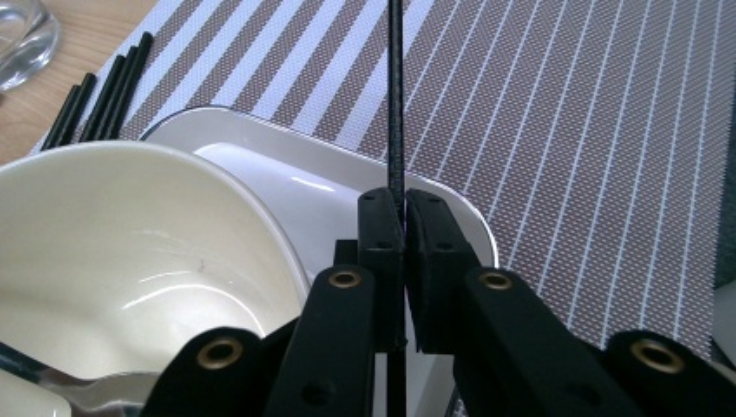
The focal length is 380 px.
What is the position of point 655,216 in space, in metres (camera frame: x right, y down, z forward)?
(0.116, 0.003, 0.151)

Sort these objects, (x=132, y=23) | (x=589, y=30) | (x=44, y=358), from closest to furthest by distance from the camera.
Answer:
1. (x=44, y=358)
2. (x=589, y=30)
3. (x=132, y=23)

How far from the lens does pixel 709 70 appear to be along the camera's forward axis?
17.6cm

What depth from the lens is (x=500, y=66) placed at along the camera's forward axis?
181 millimetres

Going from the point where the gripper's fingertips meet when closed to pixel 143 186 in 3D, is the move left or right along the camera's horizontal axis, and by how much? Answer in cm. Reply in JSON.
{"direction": "left", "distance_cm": 7.1}

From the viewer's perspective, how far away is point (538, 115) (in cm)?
16.9

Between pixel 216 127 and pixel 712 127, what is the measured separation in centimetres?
22.0

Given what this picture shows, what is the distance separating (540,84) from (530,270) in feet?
0.294

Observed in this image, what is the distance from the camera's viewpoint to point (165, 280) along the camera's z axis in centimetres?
13.7

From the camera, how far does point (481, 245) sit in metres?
0.132

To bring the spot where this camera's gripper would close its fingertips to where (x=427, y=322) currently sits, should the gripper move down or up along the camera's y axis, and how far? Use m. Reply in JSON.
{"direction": "down", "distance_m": 0.017}

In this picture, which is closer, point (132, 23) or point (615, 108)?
point (615, 108)

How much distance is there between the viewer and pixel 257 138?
16.3 cm

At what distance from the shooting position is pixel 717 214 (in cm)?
15.3

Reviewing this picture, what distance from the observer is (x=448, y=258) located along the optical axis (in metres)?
0.078

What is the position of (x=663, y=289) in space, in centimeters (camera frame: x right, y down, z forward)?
(11.3, 3.1, 14.2)

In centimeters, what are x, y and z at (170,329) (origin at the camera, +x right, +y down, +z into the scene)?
(-7.2, 4.4, 13.7)

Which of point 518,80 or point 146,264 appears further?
point 518,80

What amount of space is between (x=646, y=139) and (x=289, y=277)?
17.0 cm

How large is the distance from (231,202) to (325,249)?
6.3cm

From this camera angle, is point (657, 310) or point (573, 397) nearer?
point (573, 397)

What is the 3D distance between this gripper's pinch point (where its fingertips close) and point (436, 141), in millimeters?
70

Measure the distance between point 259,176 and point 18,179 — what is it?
0.081 m

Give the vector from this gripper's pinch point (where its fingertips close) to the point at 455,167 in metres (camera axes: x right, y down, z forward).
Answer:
(0.029, -0.024, 0.050)

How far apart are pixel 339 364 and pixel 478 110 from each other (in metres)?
0.147

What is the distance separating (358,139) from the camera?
171 mm

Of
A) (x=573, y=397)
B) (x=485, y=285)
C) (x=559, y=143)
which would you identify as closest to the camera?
(x=573, y=397)
